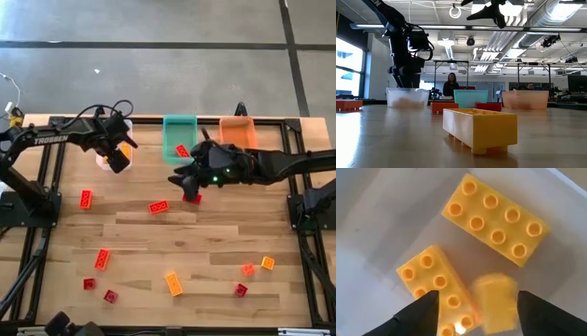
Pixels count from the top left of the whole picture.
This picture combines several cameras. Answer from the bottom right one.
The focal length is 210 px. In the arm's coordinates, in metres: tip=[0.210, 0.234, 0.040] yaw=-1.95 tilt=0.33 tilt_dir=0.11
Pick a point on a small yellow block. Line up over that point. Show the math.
Small yellow block: at (495, 305)
Spot straight below the gripper: (483, 296)
Error right in the image ≈ 0.007 m
Error up in the image ≈ -0.005 m
Image right, in the arm's axes = (cos(yaw), sin(yaw)) = (cos(-1.95), sin(-1.95)) = (-0.370, -0.929)
Image up, in the arm's axes = (-sin(yaw), cos(yaw)) = (0.929, -0.370)
Move = error right · image right + error up · image up = 0.007 · (-0.370, -0.929) + (-0.005) · (0.929, -0.370) = (-0.007, -0.005) m
Target = tip + move = (0.210, 0.234) + (-0.007, -0.005) = (0.203, 0.229) m
Distance to move = √((-0.007)² + (-0.005)²) = 0.009 m
Lined up to begin with (within 0.02 m)? 0.009 < 0.02, so yes
